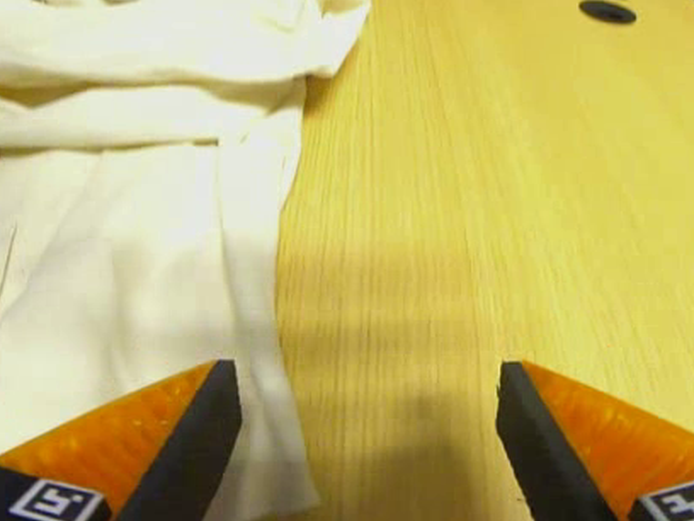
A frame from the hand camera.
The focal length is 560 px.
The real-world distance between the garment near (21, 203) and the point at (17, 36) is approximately 0.14 m.
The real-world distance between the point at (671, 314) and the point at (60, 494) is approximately 0.25 m.
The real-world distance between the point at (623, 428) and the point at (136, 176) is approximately 0.27 m.
